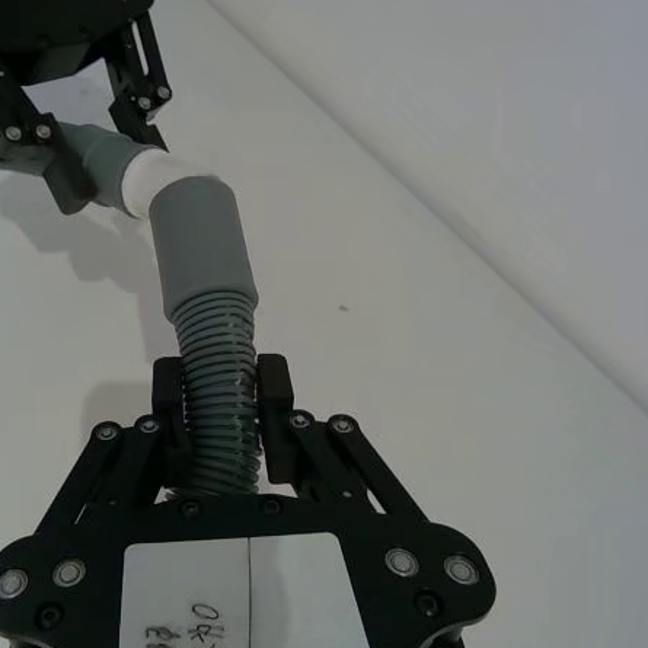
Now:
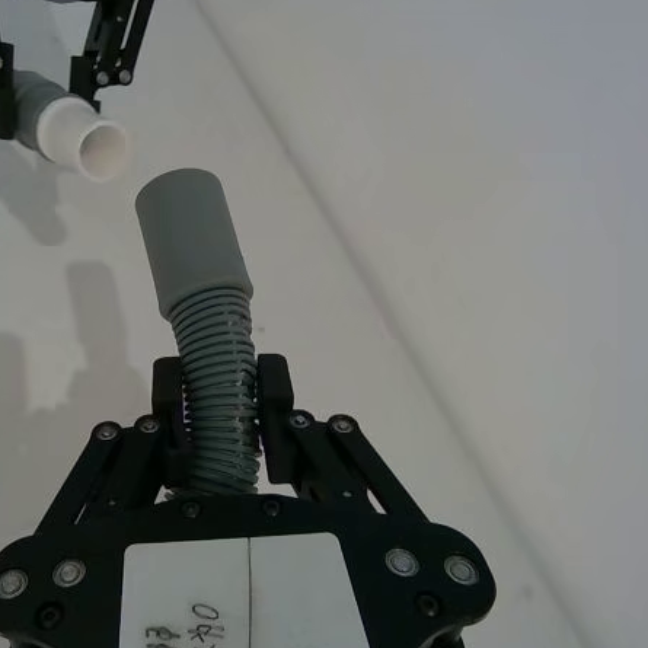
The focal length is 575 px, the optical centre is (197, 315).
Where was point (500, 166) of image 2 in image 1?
[514, 99]
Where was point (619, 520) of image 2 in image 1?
out of view
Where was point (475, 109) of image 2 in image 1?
[474, 48]
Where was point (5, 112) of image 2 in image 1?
moved
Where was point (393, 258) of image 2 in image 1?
[428, 218]
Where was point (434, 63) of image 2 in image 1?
[421, 13]
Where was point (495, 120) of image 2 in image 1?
[498, 53]
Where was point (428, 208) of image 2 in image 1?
[452, 160]
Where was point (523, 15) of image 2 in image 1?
out of view
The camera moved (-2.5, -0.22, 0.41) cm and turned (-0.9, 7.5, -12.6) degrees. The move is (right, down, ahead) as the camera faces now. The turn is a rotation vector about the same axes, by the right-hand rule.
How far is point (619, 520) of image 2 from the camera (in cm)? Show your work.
Match in image 1: out of view, so can't triangulate
Depth ≈ 39.0 cm
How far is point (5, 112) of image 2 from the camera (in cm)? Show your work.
Match in image 1: it moved, so can't triangulate
Depth ≈ 20.4 cm
